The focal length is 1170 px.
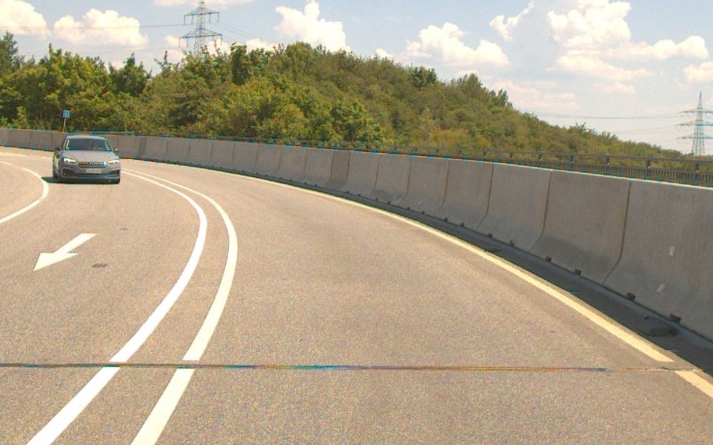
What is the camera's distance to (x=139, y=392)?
7409 mm

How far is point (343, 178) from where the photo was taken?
3400cm

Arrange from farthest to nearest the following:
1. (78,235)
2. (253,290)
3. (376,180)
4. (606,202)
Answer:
(376,180)
(78,235)
(606,202)
(253,290)

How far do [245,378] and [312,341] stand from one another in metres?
1.51

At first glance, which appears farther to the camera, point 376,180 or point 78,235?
point 376,180

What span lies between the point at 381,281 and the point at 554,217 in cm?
341

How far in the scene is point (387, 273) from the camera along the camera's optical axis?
1419 cm

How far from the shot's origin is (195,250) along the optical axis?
1641 centimetres

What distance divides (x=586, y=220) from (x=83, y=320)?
652 cm

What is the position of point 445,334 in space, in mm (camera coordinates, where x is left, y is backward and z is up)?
(-749, -9894, -891)

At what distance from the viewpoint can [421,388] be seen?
7679 millimetres

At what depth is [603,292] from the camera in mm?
12657

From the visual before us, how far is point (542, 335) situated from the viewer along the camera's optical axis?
986 centimetres

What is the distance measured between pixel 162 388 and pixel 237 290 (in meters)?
4.99

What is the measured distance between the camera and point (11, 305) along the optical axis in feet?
36.2

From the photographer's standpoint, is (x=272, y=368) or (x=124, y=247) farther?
(x=124, y=247)

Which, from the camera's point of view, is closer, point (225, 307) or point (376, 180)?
point (225, 307)

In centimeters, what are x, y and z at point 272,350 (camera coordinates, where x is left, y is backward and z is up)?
(63, -894, -92)

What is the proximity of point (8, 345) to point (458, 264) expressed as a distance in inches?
290

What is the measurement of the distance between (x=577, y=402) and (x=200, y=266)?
7931 millimetres

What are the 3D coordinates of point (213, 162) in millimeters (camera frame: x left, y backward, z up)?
(6274, -51555, 2537)

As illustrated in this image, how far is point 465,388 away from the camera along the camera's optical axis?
25.0 feet

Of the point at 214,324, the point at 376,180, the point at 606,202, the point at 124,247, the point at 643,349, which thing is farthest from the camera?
the point at 376,180
